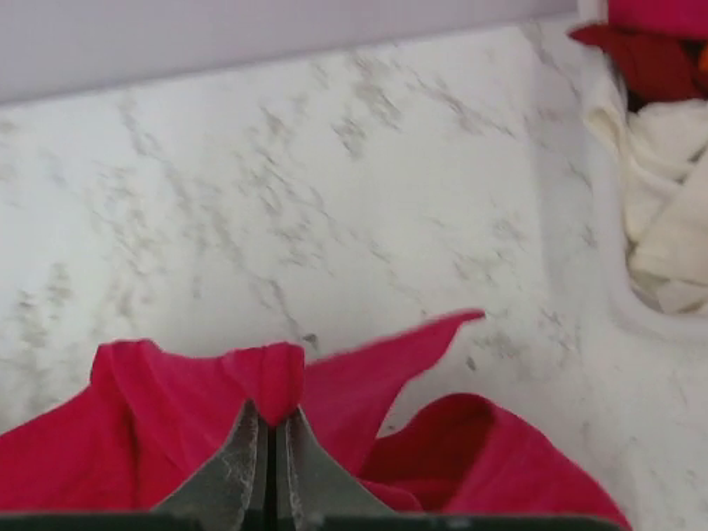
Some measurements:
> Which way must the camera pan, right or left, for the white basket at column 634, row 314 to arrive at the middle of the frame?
Right.
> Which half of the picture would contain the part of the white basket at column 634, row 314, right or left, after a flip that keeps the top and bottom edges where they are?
Left.
